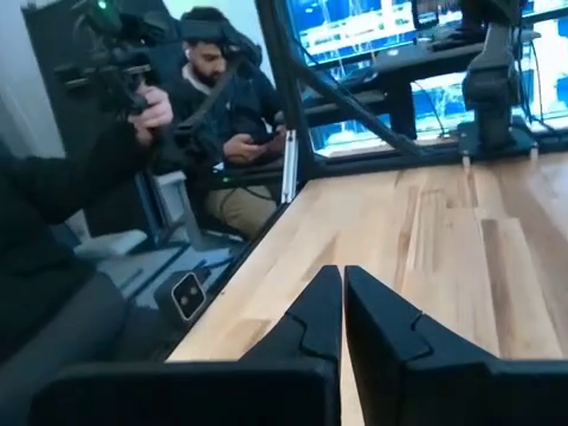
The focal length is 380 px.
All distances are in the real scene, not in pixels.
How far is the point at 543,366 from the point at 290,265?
47.9 centimetres

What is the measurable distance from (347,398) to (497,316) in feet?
0.510

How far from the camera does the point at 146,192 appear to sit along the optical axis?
9.324ft

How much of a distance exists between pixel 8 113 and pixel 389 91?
268.2 cm

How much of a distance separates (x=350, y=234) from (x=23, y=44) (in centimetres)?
277.1

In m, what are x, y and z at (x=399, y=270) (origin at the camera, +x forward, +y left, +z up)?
(0.436, -0.135, -0.067)

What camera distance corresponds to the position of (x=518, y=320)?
32.0 centimetres

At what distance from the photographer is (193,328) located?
1.451 ft

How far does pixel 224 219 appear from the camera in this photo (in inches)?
60.68

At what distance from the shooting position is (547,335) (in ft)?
0.977

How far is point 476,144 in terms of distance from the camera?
666 millimetres

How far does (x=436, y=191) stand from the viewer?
0.599 meters

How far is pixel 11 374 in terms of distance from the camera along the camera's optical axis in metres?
0.668

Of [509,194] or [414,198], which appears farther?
[414,198]

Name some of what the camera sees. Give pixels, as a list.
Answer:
- seated person [215, 88]

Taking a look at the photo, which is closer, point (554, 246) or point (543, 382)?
point (543, 382)

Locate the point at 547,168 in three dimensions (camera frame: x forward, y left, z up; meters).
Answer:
(0.568, -0.415, 0.070)
